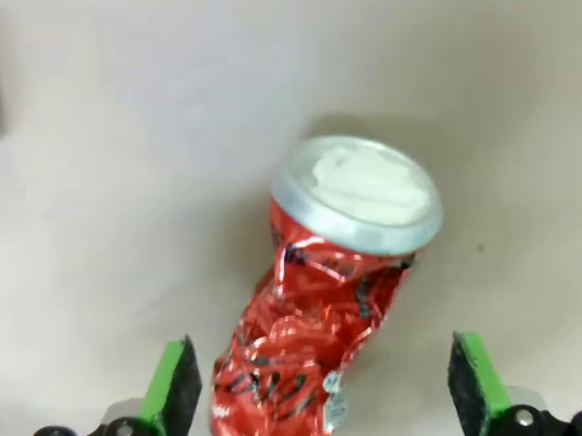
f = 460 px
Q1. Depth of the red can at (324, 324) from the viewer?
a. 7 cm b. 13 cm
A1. b. 13 cm

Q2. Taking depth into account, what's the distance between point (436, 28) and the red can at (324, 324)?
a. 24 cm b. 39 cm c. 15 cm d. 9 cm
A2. d. 9 cm

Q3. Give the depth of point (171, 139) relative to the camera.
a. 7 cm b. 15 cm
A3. b. 15 cm

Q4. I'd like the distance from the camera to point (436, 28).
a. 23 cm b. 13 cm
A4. b. 13 cm

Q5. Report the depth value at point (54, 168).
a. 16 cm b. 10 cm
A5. a. 16 cm

